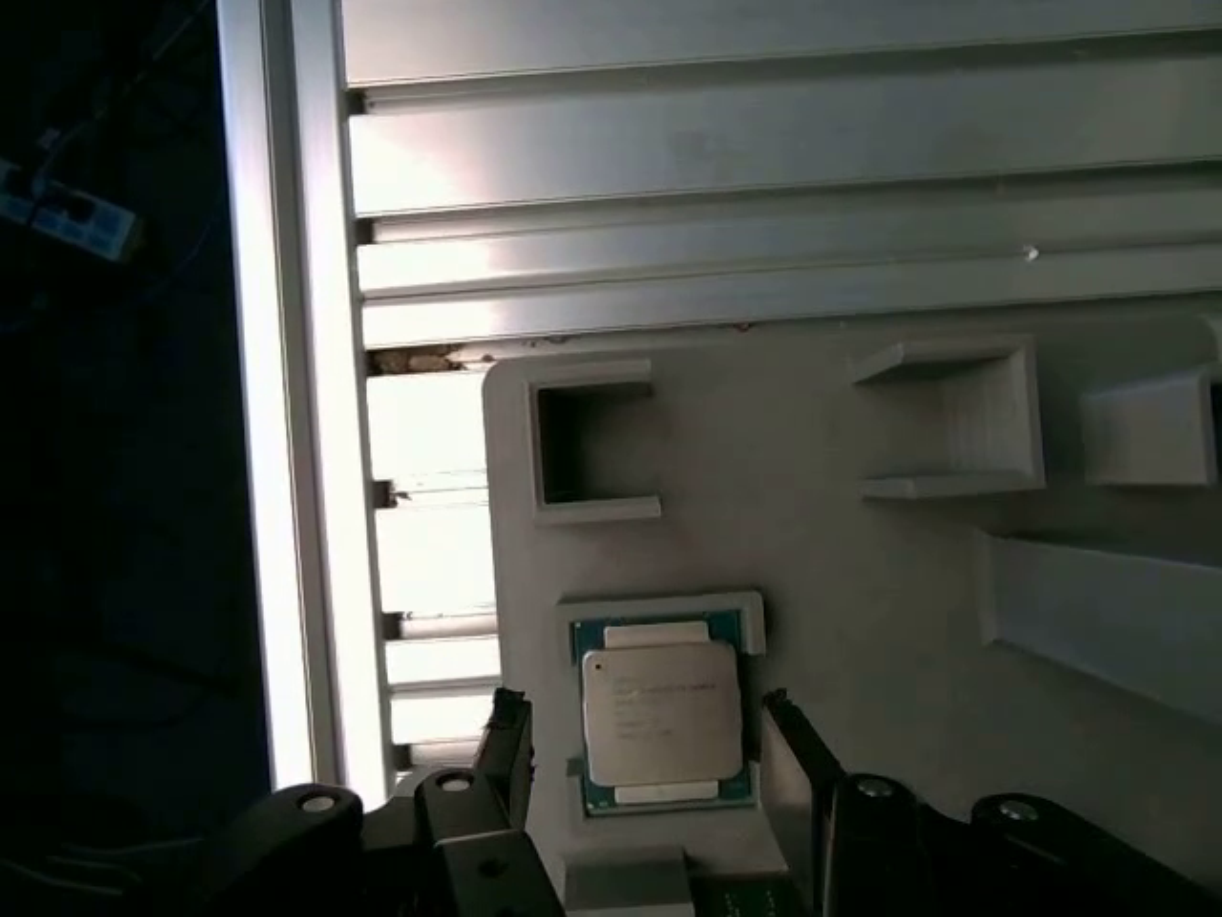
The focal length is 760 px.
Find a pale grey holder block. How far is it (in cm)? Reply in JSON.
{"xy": [974, 444], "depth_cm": 20.6}
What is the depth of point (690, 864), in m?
0.222
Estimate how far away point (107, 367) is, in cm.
105.1
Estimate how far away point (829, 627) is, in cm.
22.1
